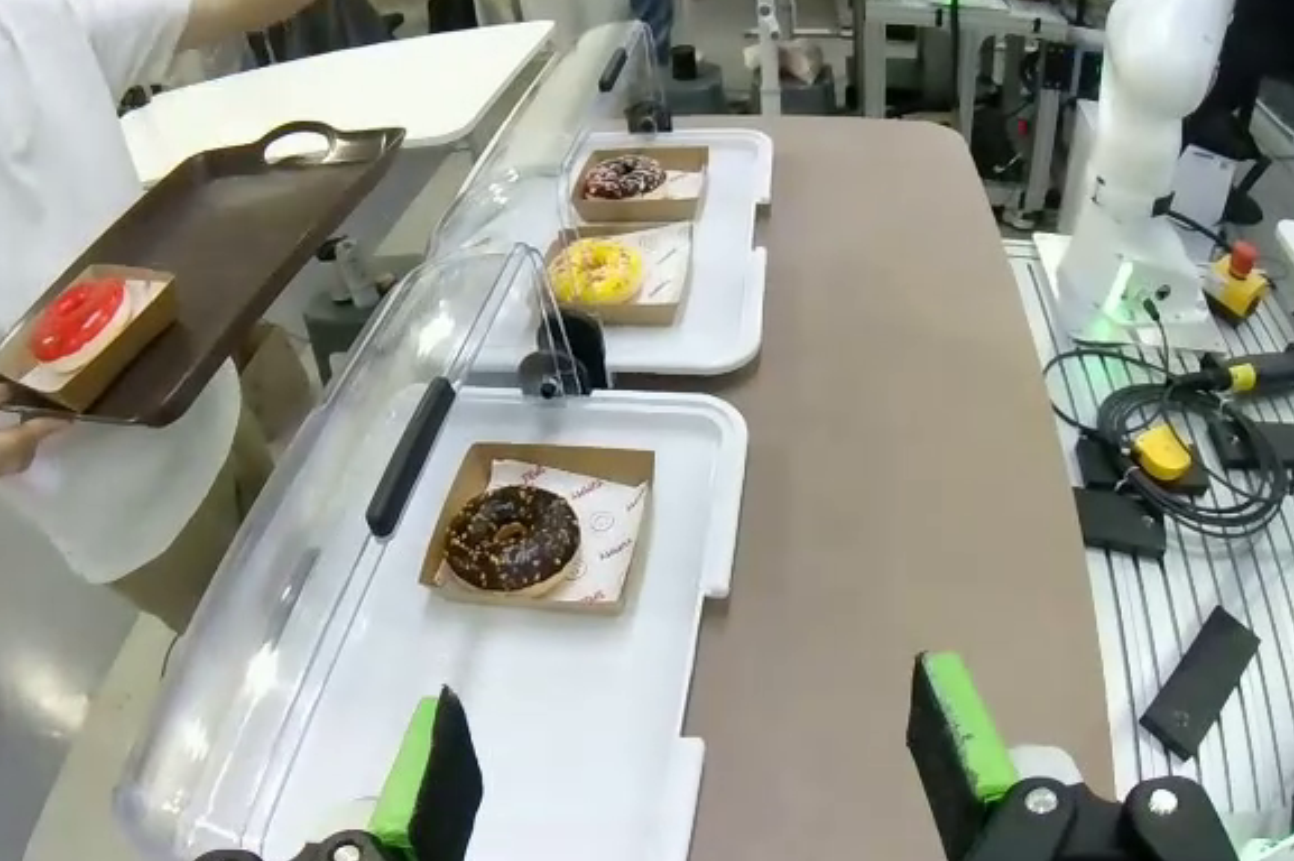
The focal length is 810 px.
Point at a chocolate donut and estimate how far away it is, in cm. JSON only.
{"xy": [512, 543], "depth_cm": 54.2}
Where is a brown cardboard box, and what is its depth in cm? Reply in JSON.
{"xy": [615, 465], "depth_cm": 59.1}
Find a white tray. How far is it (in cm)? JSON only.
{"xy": [577, 700], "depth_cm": 47.8}
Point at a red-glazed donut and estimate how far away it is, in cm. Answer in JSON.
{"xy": [59, 344], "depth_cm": 48.3}
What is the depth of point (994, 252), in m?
0.765
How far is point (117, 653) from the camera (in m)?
1.624
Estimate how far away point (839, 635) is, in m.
0.499
